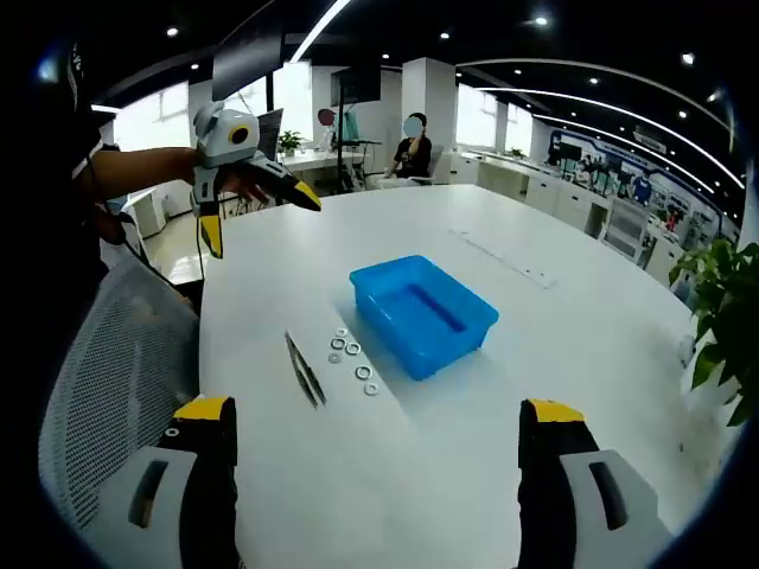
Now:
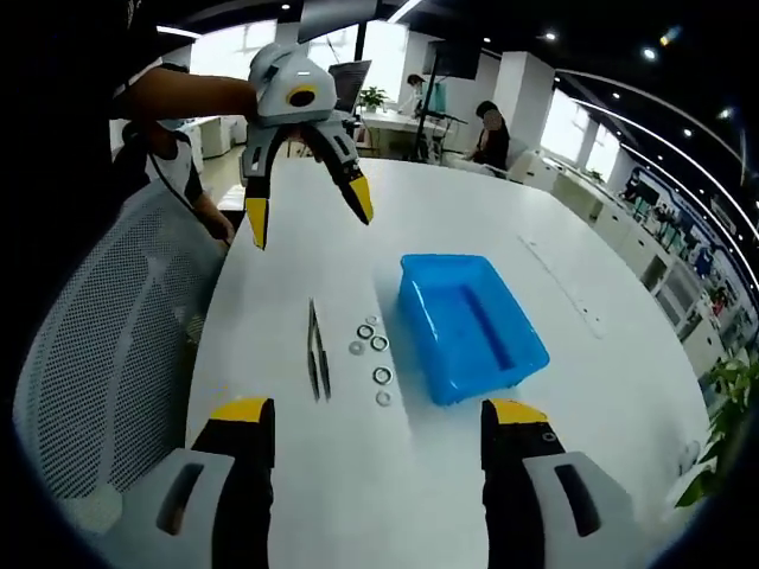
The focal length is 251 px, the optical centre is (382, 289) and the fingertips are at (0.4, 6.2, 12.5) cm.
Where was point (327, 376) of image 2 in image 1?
[318, 385]
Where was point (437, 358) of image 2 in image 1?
[403, 344]
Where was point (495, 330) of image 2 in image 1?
[447, 310]
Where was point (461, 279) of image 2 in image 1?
[407, 279]
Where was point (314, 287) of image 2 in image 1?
[283, 320]
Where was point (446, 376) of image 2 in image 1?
[415, 354]
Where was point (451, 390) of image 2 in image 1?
[422, 362]
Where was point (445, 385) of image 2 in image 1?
[417, 362]
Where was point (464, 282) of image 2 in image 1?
[410, 282]
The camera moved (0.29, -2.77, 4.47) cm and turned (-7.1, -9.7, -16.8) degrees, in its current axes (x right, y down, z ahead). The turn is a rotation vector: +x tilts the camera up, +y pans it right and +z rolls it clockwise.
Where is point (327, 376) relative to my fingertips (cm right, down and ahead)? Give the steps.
Match in image 1: (318, 385)
Lens distortion: small
Corrected for the turn = (318, 385) rotated by (7.1, 9.7, 16.8) degrees = (344, 334)
Shift in y = 334 - 376 = -42 px
Pixels from centre = 334 - 289 = 45 px
Depth = (focal length * move down - pixels from centre * move ahead) / shift = (251 * (-2.77) - 45 * 4.47) / (-42) = (-695.27 - 201.15) / (-42) = -896.42 / (-42) = 21.3 cm
Right of the camera: about -4.9 cm
Down from the camera: about 7.9 cm
Offset = (right, down, depth) - fingertips = (-4.9, 7.9, 21.3) - (0.4, 6.2, 12.5) = (-5.3, 1.7, 8.8) cm
Is that point where the fingertips would close? no
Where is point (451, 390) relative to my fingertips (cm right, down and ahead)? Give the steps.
Match in image 1: (422, 362)
Lens distortion: too large to triangulate
Estimated depth: about 18.0 cm
Right of the camera: about 5.4 cm
Down from the camera: about 7.9 cm
Offset = (right, down, depth) - fingertips = (5.4, 7.9, 18.0) - (0.4, 6.2, 12.5) = (5.0, 1.7, 5.5) cm
Is that point where the fingertips would close? no
